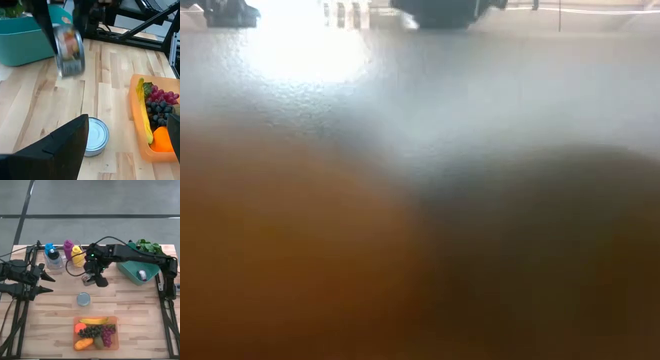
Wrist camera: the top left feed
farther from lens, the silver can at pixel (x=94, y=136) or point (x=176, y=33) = Point (x=176, y=33).
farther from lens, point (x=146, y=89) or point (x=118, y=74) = Point (x=118, y=74).
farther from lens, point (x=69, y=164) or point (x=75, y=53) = Point (x=75, y=53).
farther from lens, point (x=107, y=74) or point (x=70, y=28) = Point (x=107, y=74).
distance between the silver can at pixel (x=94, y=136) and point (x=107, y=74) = 27.4 cm.
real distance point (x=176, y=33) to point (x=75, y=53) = 65.2 cm.
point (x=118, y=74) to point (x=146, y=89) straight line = 14.7 cm.
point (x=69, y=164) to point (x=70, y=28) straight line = 20.8 cm.
